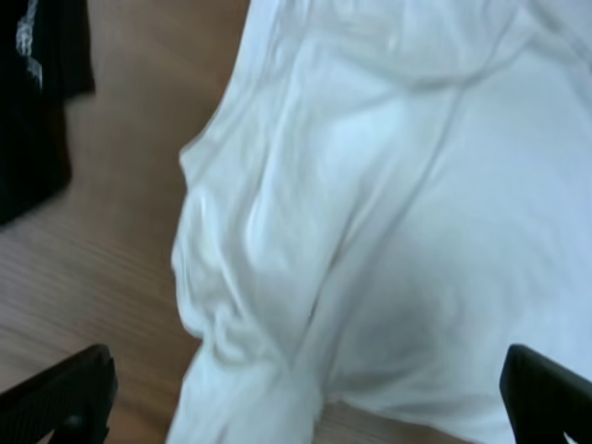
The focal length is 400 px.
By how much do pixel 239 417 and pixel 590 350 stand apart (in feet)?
1.21

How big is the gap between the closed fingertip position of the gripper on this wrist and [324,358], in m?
0.26

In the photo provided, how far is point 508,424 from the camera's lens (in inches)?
15.98

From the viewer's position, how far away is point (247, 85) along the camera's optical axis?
0.923ft

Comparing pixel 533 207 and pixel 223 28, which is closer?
pixel 223 28

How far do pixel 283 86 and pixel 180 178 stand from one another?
97mm

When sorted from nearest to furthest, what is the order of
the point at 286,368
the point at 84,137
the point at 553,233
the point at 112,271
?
the point at 84,137 < the point at 112,271 < the point at 286,368 < the point at 553,233

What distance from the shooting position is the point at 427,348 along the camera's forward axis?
363mm

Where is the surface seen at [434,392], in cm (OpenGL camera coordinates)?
(13.3, -16.4, -37.7)

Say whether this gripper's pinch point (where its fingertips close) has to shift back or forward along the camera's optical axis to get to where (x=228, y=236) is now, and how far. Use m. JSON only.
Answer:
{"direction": "forward", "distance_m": 0.208}

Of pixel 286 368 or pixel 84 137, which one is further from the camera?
pixel 286 368

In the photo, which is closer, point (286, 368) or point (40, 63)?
point (40, 63)

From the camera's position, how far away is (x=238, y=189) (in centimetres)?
29.6

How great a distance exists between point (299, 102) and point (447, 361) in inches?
10.72

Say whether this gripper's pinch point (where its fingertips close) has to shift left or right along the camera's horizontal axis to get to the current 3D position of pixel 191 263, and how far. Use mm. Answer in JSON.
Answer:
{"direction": "left", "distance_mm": 80}

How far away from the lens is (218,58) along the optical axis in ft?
0.90

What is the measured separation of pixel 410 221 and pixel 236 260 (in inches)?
5.73

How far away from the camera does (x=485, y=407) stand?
39.5cm

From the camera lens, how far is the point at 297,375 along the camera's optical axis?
1.125 feet

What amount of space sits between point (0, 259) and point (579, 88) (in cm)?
47.0

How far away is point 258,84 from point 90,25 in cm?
11.0

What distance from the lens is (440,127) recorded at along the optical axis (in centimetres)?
31.7

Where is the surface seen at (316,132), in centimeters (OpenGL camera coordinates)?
(1.5, 6.7, -29.8)

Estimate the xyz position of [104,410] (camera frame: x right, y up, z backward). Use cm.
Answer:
(-4.4, -4.3, -9.3)

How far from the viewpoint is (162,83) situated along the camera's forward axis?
0.27m

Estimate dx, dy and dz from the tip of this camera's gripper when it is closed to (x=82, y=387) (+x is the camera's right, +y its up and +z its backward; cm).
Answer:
(-4.7, 0.0, 1.2)

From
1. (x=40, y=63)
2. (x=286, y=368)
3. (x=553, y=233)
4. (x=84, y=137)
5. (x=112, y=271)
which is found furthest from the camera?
(x=553, y=233)
